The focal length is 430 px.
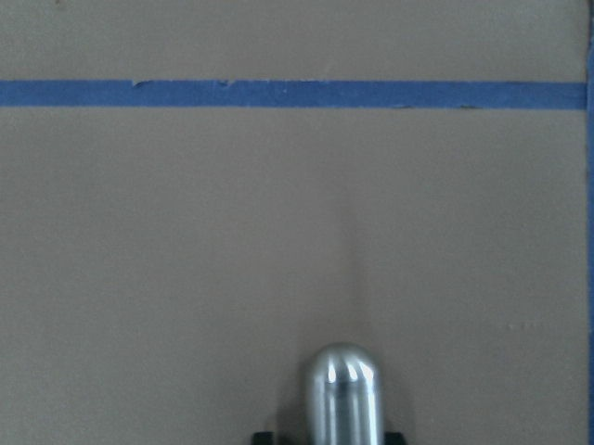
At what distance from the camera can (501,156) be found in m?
0.155

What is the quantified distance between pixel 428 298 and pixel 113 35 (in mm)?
149

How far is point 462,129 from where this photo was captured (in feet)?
0.509

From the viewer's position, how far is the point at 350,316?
15.4cm

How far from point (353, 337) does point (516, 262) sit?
0.210 feet

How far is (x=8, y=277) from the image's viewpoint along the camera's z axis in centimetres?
15.7

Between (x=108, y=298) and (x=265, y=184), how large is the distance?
7.0 cm

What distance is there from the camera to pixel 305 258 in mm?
155

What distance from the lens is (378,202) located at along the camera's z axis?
0.155 m

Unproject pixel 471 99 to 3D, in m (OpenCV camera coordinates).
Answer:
(0.062, -0.045, 0.155)

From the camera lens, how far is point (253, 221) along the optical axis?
0.156 m

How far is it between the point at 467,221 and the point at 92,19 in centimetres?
15.5

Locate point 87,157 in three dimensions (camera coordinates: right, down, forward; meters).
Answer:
(-0.076, -0.025, 0.157)

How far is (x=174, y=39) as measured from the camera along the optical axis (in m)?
0.157

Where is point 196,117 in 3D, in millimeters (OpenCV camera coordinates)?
(-37, -39, 157)

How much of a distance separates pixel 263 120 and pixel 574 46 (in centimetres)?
11.6

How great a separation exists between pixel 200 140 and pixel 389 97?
0.229 feet

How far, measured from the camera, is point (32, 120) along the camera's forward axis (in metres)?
0.158
